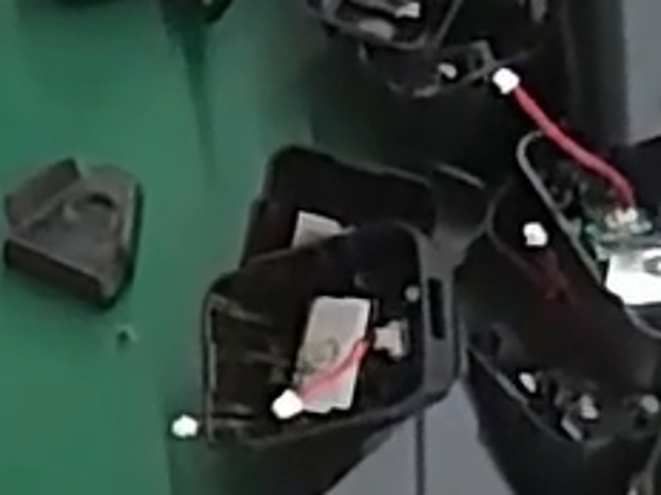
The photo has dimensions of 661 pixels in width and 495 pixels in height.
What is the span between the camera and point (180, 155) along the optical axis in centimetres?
44.6

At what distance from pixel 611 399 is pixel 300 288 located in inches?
3.16

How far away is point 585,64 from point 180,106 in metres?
0.122

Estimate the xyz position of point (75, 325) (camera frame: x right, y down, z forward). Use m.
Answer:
(-0.068, 0.021, 0.422)

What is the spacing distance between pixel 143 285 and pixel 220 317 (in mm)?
47

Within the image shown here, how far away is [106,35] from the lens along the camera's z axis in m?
0.465

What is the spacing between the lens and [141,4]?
1.533 feet

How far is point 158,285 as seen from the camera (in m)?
0.424

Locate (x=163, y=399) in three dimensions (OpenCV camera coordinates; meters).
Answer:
(-0.044, 0.040, 0.416)

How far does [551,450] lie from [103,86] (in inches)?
6.97

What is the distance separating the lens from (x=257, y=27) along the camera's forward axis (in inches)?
17.76

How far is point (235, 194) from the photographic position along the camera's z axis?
1.455 feet

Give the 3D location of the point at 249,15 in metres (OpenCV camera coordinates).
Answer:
(-0.023, -0.065, 0.451)

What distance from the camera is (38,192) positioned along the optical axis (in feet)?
1.399

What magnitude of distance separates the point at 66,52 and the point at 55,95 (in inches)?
0.66

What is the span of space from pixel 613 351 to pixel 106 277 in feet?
0.430

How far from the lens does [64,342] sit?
42.1cm

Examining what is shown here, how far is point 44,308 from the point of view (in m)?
0.424
